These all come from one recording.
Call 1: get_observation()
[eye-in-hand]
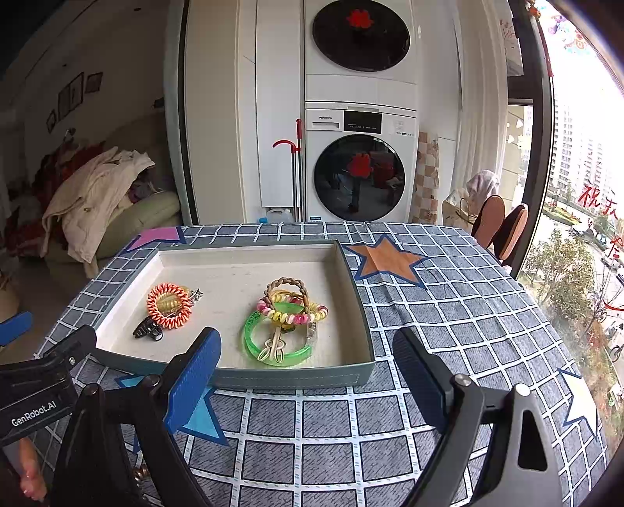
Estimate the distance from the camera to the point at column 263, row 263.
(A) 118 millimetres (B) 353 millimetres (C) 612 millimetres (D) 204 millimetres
(B)
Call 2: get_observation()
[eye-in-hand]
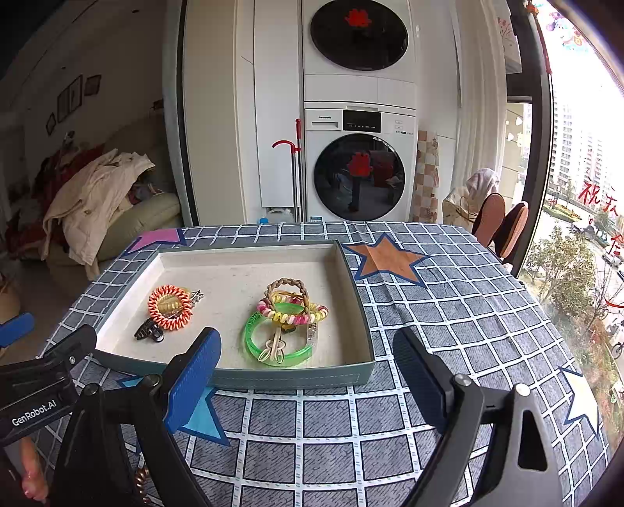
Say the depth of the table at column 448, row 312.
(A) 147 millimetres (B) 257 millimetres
(B)
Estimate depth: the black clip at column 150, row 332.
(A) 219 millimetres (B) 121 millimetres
(A)
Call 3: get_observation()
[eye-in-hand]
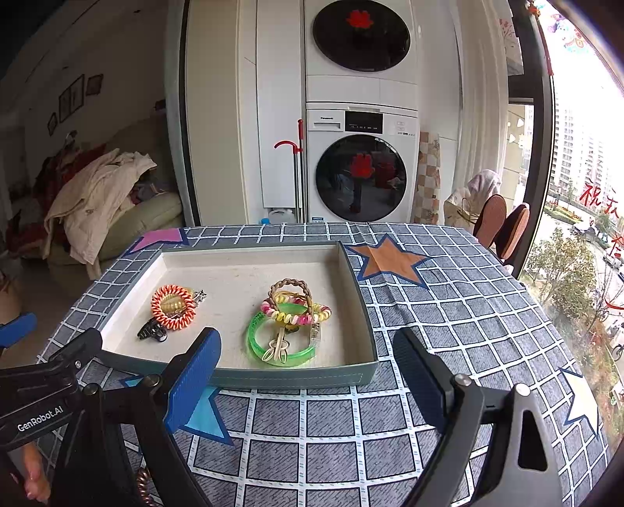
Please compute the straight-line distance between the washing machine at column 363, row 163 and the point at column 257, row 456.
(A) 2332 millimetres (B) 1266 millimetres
(B)
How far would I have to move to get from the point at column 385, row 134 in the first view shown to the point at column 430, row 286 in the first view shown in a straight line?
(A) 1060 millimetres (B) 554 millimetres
(A)
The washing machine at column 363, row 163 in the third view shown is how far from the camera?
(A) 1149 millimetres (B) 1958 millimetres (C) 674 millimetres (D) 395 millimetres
(A)
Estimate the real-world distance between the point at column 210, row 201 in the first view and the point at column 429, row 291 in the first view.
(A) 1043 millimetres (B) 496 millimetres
(A)
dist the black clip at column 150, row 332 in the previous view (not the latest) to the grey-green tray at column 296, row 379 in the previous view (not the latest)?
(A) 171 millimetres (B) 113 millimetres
(A)
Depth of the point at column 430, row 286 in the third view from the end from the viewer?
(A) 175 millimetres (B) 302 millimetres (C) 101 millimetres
(B)
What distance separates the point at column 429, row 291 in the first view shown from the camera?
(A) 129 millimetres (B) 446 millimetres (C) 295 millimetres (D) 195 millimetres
(C)
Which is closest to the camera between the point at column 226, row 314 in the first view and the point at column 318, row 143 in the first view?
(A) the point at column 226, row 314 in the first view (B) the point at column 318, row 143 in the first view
(A)
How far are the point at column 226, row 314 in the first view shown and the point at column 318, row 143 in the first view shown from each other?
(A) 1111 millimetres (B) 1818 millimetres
(A)
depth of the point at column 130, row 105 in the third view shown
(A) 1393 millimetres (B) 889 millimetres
(A)
